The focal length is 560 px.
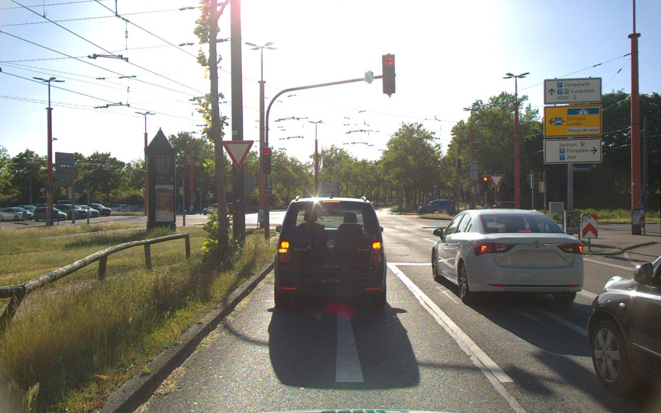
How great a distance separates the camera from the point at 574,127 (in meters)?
22.3

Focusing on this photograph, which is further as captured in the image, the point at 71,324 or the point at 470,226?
the point at 470,226

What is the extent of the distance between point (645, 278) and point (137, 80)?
21020 millimetres

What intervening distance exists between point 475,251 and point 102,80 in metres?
18.6

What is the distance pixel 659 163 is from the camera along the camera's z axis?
62.7 m

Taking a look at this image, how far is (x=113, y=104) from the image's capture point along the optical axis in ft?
71.2

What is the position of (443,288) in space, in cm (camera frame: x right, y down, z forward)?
(201, 151, 1039)

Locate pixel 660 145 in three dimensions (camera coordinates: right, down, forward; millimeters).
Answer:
(35709, -6094, 61184)

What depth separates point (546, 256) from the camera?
8.17m

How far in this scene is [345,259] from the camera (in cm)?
803

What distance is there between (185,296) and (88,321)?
7.77ft

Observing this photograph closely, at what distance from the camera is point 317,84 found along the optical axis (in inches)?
695

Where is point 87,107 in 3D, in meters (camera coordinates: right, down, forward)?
(-9.84, -3.61, 22.04)

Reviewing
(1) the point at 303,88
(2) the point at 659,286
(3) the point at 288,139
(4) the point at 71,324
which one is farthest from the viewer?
(3) the point at 288,139

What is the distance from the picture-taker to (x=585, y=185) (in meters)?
71.6

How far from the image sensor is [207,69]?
488 inches

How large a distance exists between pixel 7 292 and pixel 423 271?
9.47 meters

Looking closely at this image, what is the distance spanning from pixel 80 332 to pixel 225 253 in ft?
23.7

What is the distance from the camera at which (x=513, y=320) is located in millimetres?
7670

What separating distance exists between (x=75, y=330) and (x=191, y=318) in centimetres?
165

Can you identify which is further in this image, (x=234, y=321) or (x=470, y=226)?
(x=470, y=226)

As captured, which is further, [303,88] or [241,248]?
[303,88]

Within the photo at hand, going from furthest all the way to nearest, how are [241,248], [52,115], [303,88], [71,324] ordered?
[52,115], [303,88], [241,248], [71,324]
